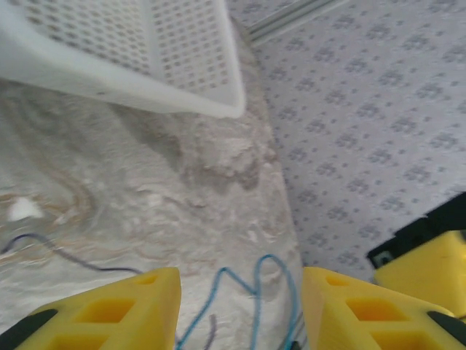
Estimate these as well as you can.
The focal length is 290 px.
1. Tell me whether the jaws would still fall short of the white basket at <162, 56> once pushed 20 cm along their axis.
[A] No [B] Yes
B
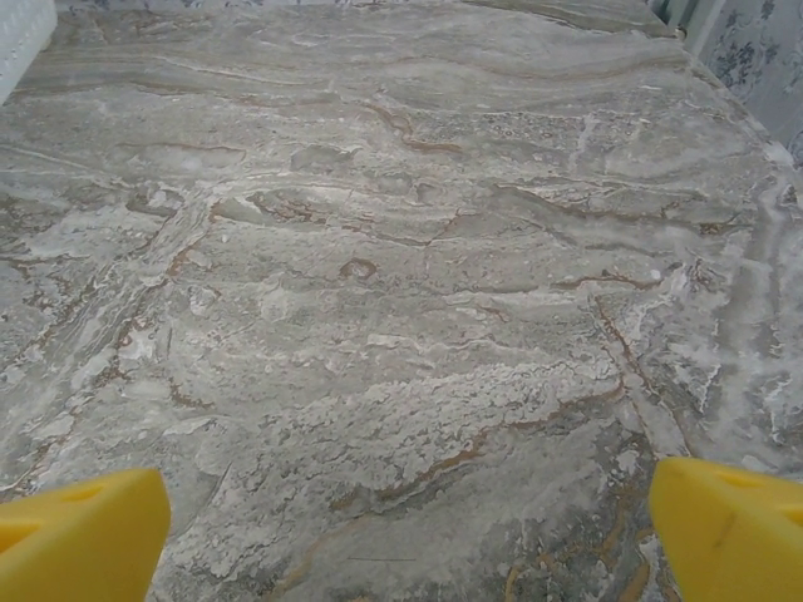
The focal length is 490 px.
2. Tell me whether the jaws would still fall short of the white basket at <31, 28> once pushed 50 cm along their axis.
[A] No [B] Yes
A
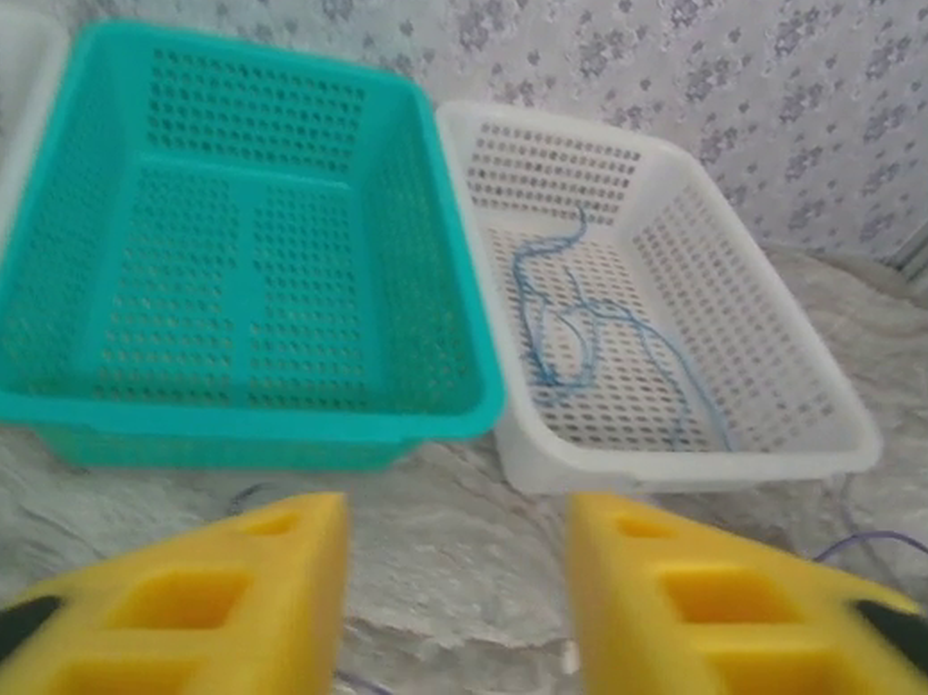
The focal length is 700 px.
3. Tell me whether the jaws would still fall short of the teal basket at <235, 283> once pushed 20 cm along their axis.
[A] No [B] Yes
B
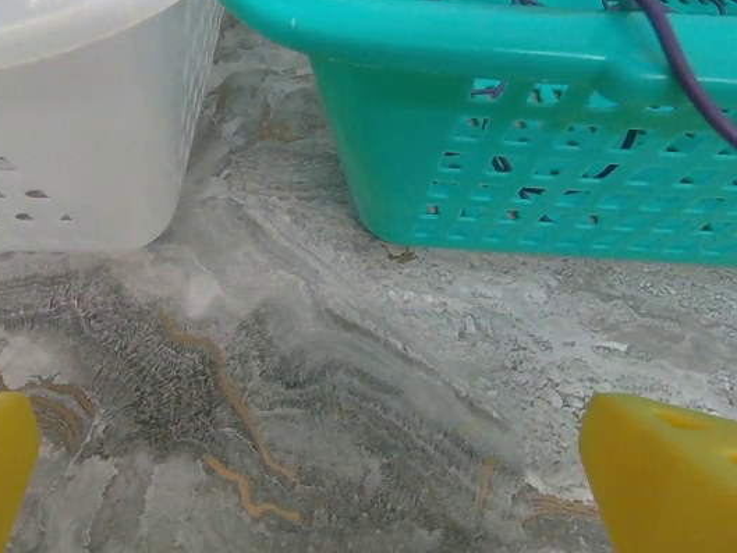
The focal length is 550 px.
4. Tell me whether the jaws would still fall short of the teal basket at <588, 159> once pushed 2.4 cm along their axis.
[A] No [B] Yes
B
